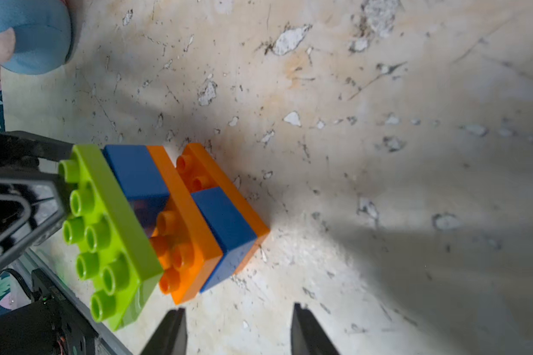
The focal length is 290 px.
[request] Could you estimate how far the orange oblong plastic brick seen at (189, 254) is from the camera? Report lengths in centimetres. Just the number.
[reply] 10.7
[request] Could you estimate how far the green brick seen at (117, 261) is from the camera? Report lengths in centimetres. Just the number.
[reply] 9.3
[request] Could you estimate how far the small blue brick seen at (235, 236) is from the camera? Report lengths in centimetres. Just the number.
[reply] 11.9
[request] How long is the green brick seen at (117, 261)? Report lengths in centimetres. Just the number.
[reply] 6.5
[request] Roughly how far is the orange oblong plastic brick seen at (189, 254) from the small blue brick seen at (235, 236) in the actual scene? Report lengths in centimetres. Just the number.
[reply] 2.2
